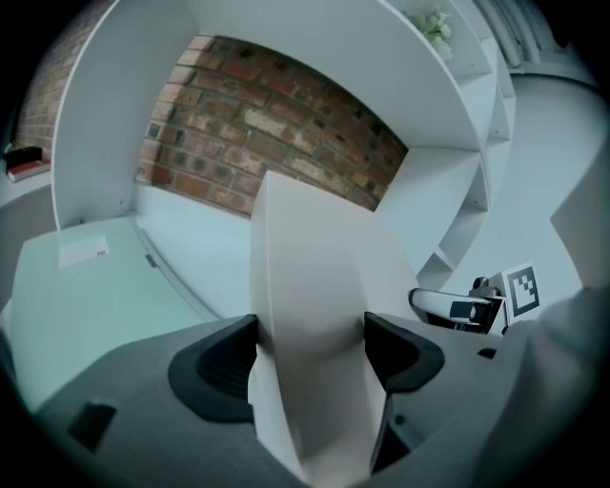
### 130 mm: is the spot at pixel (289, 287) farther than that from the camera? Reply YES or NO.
NO

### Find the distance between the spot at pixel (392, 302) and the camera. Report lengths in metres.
The spot at pixel (392, 302) sits about 0.131 m away.

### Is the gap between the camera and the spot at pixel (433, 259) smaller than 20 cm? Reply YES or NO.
NO

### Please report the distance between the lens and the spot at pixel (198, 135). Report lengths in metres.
It's roughly 0.277 m from the lens.

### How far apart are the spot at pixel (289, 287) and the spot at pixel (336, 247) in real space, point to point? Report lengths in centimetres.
It comes to 5.4 cm.

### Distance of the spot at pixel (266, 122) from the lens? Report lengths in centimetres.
I'd say 31.0 cm.

